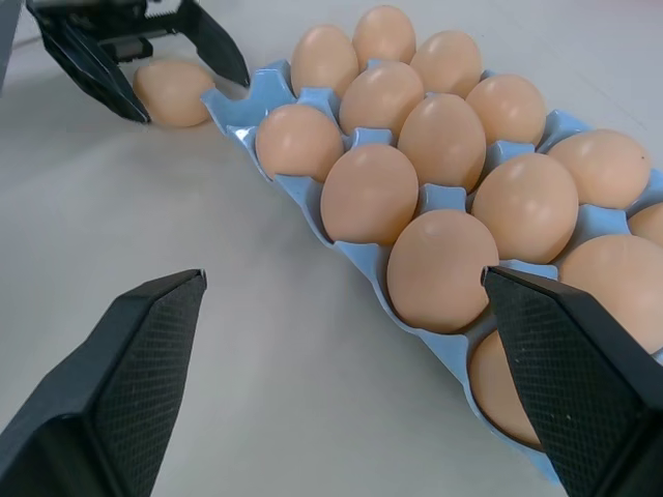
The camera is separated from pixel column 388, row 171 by seventeen centimetres.
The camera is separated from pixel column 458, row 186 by nineteen centimetres.
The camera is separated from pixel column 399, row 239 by sixteen centimetres.
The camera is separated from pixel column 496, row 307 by ten centimetres.
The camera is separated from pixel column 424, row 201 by eighteen centimetres.
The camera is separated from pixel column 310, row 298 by nineteen centimetres.
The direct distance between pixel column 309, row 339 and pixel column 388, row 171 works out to eight centimetres.
